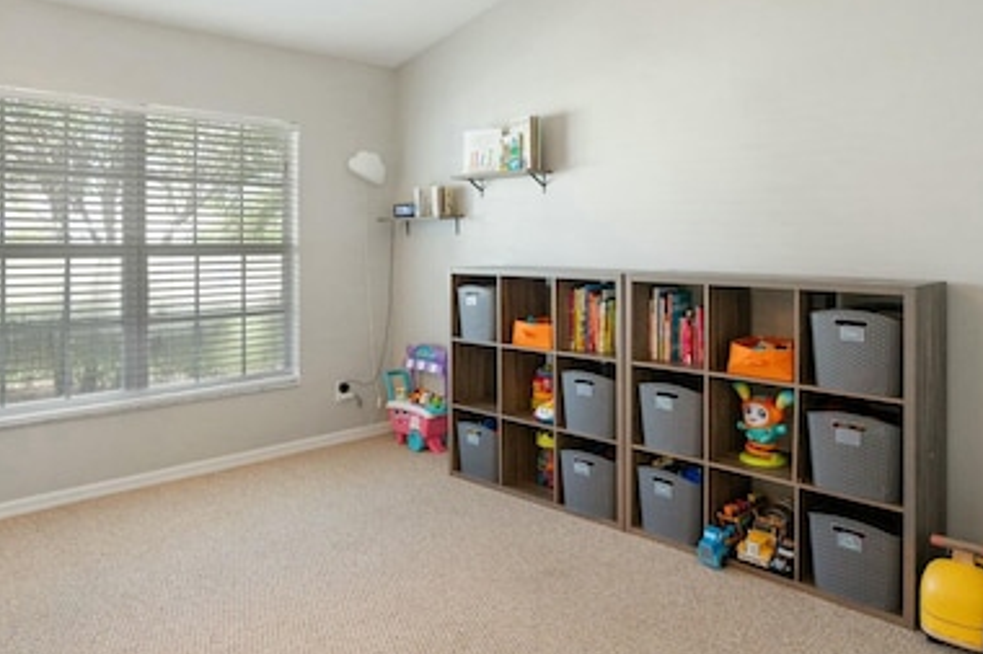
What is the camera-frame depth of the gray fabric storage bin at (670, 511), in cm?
310.0
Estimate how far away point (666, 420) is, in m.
3.107
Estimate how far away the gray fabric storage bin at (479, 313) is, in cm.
392.8
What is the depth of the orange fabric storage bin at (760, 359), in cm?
289.1
